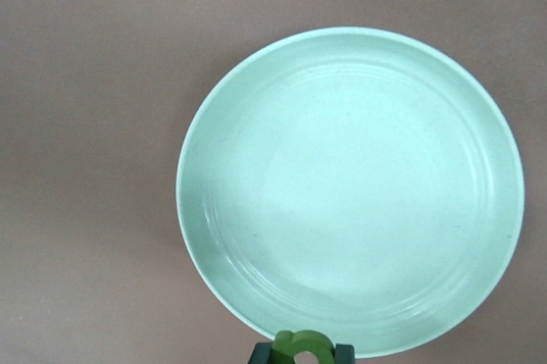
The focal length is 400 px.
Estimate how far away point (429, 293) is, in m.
0.254
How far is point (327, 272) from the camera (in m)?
0.264
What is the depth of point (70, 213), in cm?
27.2
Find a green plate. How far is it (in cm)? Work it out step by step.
Location: (349, 187)
Edge pixels: (182, 153), (519, 225)
Apparent size = sqrt((519 - 182)^2 + (225 - 153)^2) = 345 px
True size ≈ 19.2 cm
Depth = focal length * true size / apparent size = 400 * 19.2 / 345 = 22.3 cm
